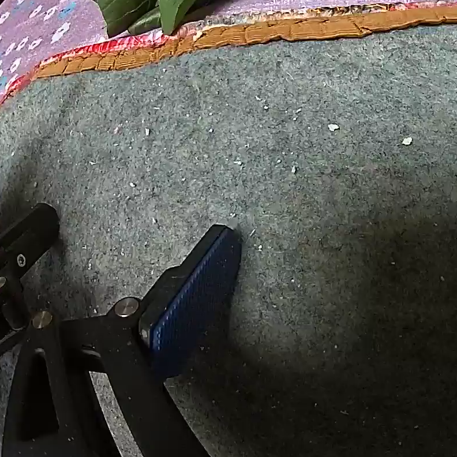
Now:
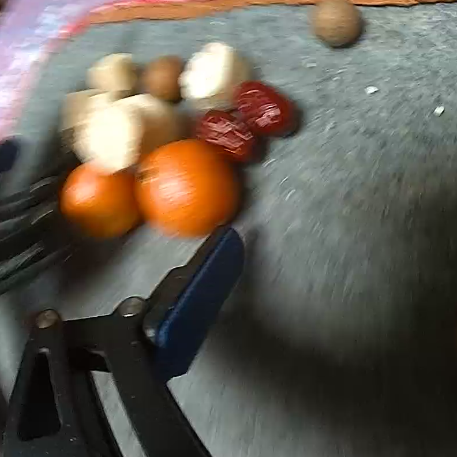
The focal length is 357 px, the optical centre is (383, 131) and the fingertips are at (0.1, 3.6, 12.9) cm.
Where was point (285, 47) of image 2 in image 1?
[237, 90]
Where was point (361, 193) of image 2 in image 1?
[337, 239]
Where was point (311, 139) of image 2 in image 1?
[275, 186]
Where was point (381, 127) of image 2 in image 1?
[349, 165]
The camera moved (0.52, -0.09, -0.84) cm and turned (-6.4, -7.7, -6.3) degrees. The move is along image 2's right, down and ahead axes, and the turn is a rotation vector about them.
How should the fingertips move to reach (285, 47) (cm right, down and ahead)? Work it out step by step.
In image 1: (237, 90)
Lens distortion: too large to triangulate
Depth ≈ 16.4 cm
Right of the camera ≈ -4.8 cm
Down from the camera ≈ -4.1 cm
From the fingertips = (right, down, depth) - fingertips = (-4.8, -4.1, 16.4) - (0.1, 3.6, 12.9) = (-4.9, -7.7, 3.5) cm
Would closing now pinch that exact spot? no
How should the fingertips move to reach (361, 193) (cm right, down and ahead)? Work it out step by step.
In image 1: (337, 239)
Lens distortion: too large to triangulate
Depth ≈ 12.8 cm
Right of the camera = (x - centre x) * depth / focal length = (361 - 383) * 12.8 / 357 = -0.8 cm
Down from the camera = (y - centre y) * depth / focal length = (193 - 131) * 12.8 / 357 = 2.2 cm
From the fingertips = (right, down, depth) - fingertips = (-0.8, 2.2, 12.8) - (0.1, 3.6, 12.9) = (-0.9, -1.4, -0.1) cm
Would closing now pinch that exact spot? maybe
